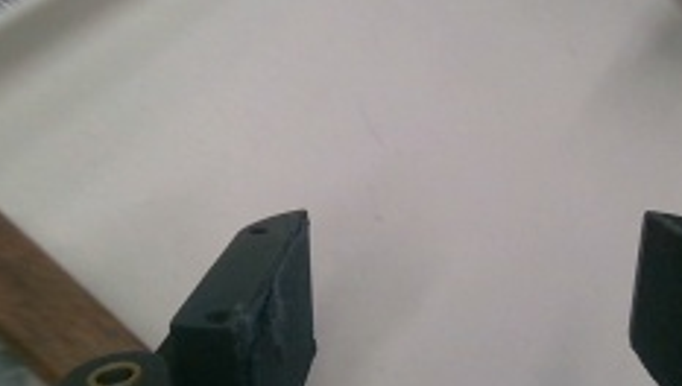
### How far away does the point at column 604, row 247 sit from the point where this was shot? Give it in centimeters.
17.3

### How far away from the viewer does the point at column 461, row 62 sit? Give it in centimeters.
19.2

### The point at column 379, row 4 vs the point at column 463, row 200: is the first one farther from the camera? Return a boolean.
true

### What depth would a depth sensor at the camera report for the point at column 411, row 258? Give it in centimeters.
15.2

